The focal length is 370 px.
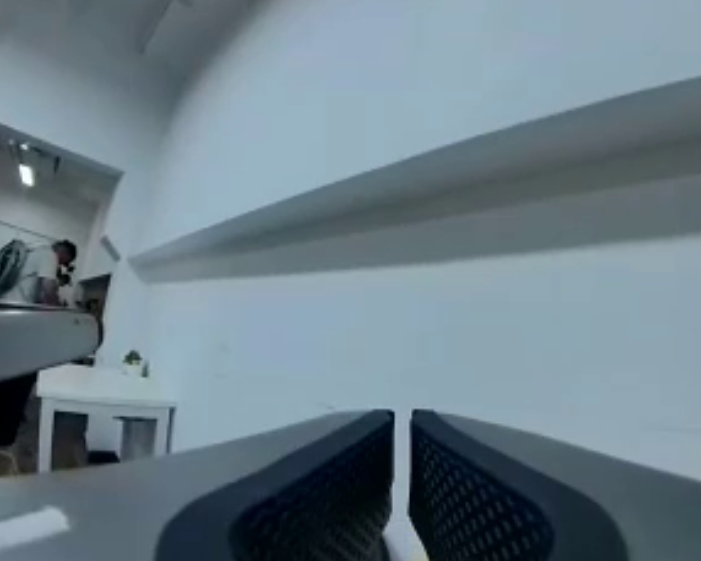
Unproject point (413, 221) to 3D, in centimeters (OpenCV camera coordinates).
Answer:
(13.7, -13.0, 79.9)

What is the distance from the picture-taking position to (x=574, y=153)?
504 mm

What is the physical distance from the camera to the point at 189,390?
5.015ft

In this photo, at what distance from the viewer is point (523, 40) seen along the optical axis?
0.475m

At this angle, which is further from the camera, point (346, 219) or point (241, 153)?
point (241, 153)

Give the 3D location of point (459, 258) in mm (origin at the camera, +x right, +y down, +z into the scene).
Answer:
(211, -41, 692)

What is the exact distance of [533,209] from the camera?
0.588 meters

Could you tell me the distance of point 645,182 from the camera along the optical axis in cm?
44.4

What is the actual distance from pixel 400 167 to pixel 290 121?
507 mm

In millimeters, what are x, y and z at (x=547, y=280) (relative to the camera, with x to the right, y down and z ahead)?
(323, 6, 552)

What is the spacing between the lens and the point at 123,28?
2.417 m

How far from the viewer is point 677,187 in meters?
0.406

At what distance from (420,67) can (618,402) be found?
690mm

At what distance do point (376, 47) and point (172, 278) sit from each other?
5.651ft

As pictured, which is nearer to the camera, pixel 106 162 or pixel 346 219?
pixel 346 219

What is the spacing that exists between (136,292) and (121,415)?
4.195 ft

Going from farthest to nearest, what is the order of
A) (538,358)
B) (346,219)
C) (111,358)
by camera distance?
(111,358), (346,219), (538,358)

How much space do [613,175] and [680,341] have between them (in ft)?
0.922

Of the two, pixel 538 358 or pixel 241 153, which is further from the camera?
pixel 241 153

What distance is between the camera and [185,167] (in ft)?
5.917

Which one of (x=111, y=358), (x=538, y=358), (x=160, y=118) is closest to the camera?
(x=538, y=358)

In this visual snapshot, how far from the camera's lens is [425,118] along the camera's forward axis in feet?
1.987

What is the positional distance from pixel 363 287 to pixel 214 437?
0.862m
